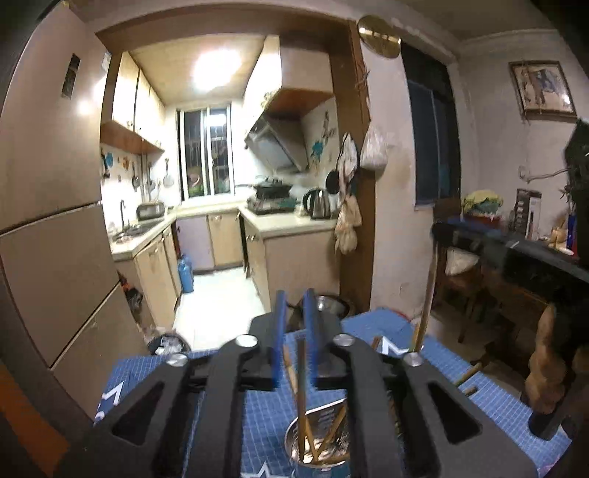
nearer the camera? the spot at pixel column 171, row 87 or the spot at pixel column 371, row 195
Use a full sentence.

From the camera's viewpoint, the closer of the spot at pixel column 171, row 87 and the spot at pixel column 371, row 195 is the spot at pixel column 371, row 195.

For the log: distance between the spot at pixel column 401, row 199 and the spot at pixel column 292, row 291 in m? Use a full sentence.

distance from the spot at pixel column 401, row 199 to the spot at pixel column 292, row 291 is roughly 0.91 m

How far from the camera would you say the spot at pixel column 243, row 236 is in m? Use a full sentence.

The z-distance from the camera to the spot at pixel column 243, row 236 is 2.66 m.

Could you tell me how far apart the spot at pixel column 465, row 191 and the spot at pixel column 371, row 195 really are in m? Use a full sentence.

The vector from the spot at pixel column 465, row 191 to the spot at pixel column 371, row 195 has a length of 1.24 m.

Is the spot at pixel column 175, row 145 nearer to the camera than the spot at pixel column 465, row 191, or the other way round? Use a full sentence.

Weighing the spot at pixel column 465, row 191 against the spot at pixel column 175, row 145 for camera distance, the nearer is the spot at pixel column 465, row 191.

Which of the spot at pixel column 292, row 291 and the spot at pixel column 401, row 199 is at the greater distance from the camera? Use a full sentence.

Checking the spot at pixel column 292, row 291 against the spot at pixel column 401, row 199, the farther from the camera turns out to be the spot at pixel column 292, row 291.

